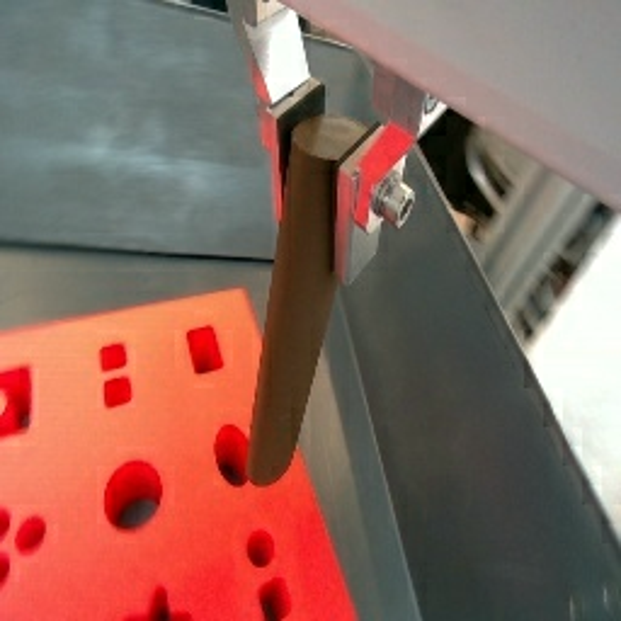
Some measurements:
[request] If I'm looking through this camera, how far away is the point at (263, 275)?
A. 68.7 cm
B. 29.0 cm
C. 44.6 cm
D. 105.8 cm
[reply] C
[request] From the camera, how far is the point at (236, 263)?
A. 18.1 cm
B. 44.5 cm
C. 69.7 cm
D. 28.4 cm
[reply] B
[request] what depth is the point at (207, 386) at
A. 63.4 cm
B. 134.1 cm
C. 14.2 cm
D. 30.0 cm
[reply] D
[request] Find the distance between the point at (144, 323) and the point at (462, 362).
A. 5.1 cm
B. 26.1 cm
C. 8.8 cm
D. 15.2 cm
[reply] B
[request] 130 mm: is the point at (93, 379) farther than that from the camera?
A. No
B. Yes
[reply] B
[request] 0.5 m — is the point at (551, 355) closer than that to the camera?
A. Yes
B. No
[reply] A
